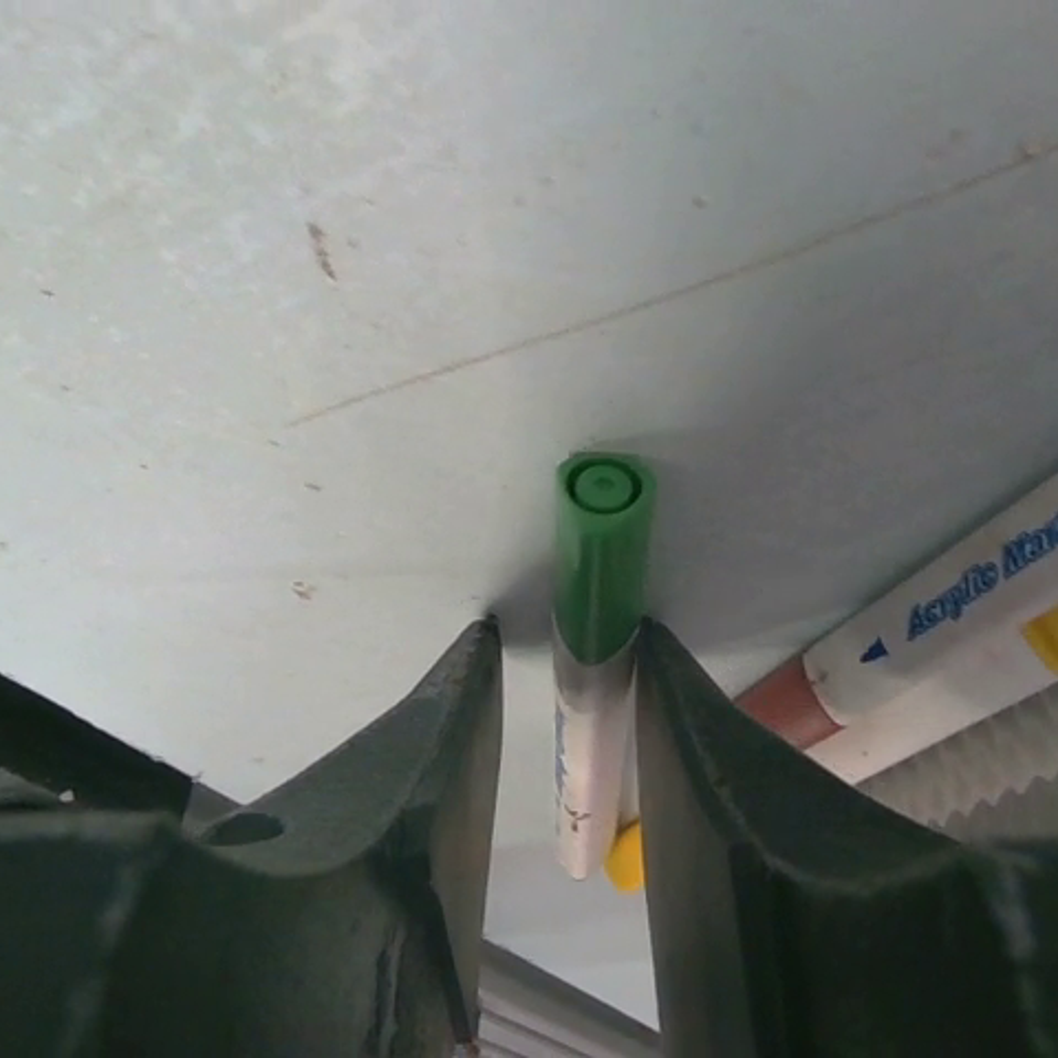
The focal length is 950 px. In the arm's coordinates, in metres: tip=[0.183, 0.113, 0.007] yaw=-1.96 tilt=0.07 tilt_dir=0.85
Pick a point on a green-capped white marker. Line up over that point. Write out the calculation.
Green-capped white marker: at (598, 585)
Where the gripper would land: (566, 637)
Gap right in the picture ≈ 0.005 m
Gap up in the picture ≈ 0.025 m
Picture right, in the arm's axes = (cos(yaw), sin(yaw)) = (cos(-1.96), sin(-1.96)) = (-0.379, -0.925)
Picture up, in the arm's axes = (-sin(yaw), cos(yaw)) = (0.925, -0.379)
Move = gap right × picture right + gap up × picture up = 0.005 × (-0.379, -0.925) + 0.025 × (0.925, -0.379) = (0.021, -0.014) m
New position = tip + move = (0.183, 0.113) + (0.021, -0.014) = (0.204, 0.099) m
Length of the move = √(0.021² + (-0.014)²) = 0.025 m
Already lined up (within 0.02 m)? 0.025 ≥ 0.02, so no
